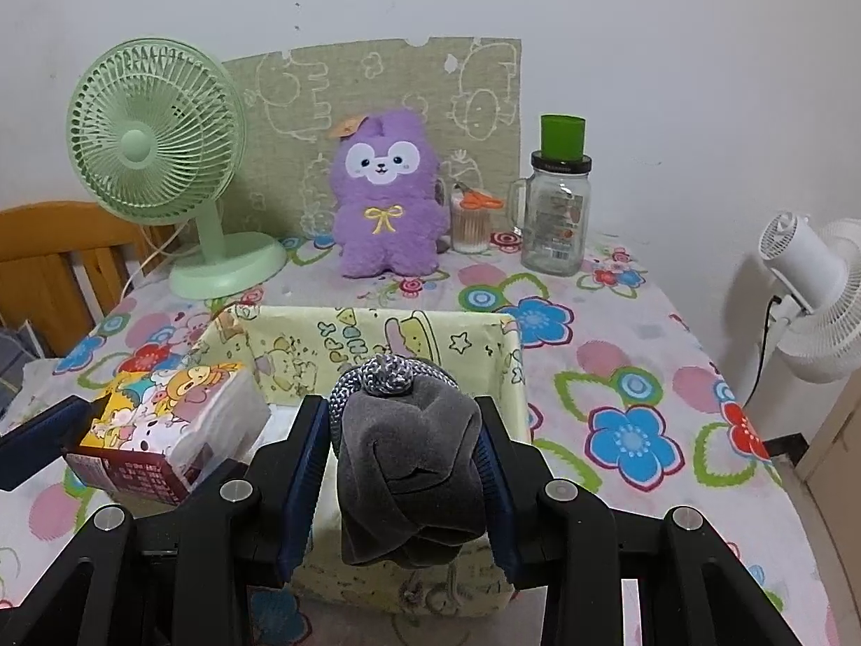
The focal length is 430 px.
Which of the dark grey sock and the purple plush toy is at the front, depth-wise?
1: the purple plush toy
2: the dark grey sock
2: the dark grey sock
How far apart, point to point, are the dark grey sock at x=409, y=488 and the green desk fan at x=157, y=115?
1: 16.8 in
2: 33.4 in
1: 16.8 in
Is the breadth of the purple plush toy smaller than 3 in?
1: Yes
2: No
2: No
